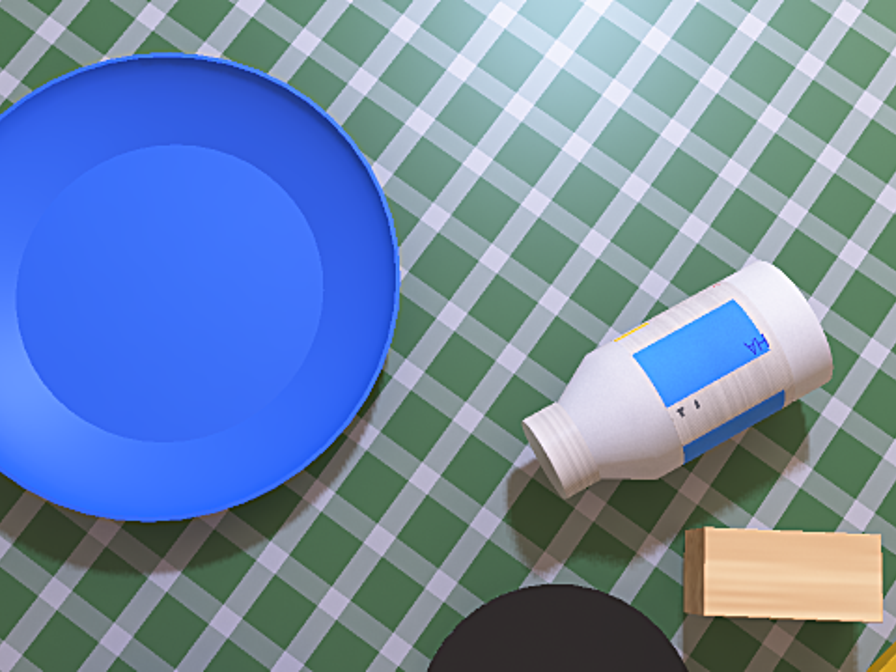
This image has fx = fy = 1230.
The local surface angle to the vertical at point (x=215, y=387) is 90 degrees.
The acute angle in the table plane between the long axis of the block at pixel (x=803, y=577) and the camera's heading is 89 degrees.
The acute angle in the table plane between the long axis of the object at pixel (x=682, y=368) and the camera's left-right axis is 29 degrees.
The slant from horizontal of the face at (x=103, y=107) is 31 degrees.
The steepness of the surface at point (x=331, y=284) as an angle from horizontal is 23 degrees.
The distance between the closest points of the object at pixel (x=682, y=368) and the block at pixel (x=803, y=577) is 0.021 m.
